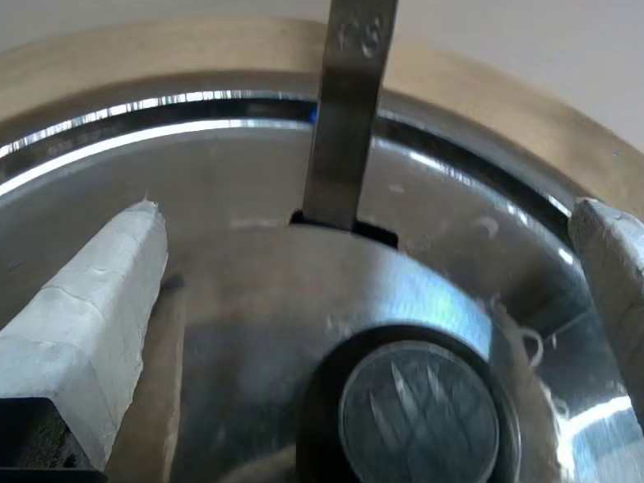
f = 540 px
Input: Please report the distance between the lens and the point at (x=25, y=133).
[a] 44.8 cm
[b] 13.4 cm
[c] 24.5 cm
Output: b
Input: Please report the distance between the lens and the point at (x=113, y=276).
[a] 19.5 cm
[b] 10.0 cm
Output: b
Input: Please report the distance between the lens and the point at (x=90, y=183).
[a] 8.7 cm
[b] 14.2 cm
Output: b
